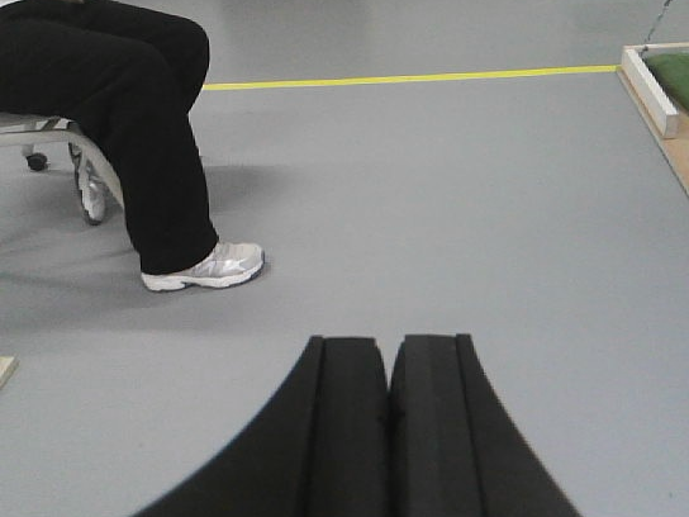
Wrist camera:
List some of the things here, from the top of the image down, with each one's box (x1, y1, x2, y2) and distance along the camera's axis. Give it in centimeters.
white sneaker: [68, 144, 106, 226]; 169.9 cm
white sneaker: [142, 242, 265, 291]; 145.4 cm

